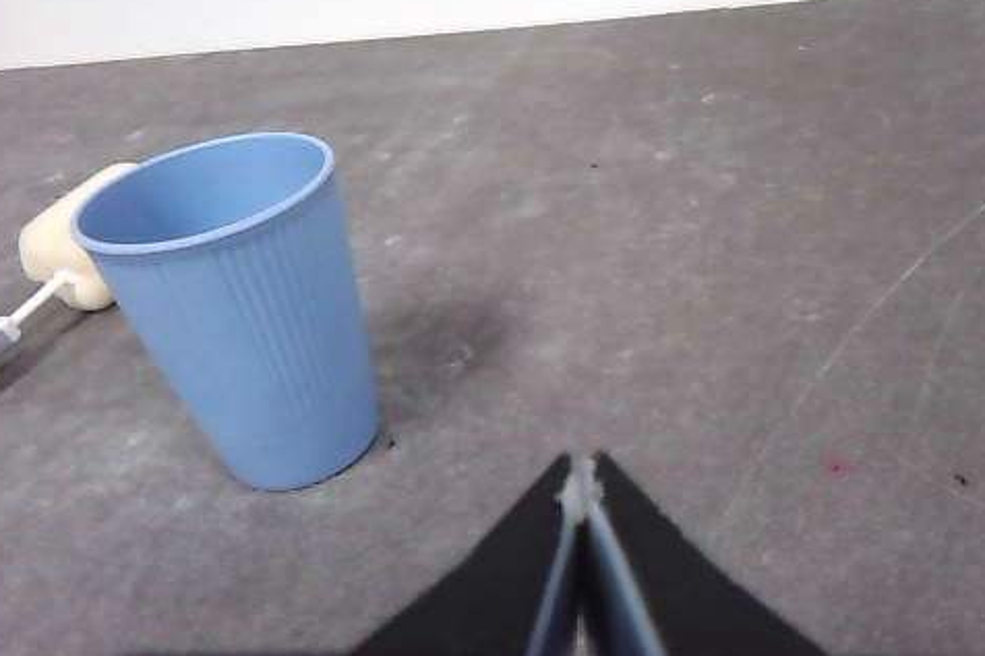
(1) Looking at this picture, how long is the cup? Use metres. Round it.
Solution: 0.12 meters
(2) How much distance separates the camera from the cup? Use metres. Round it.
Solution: 0.24 meters
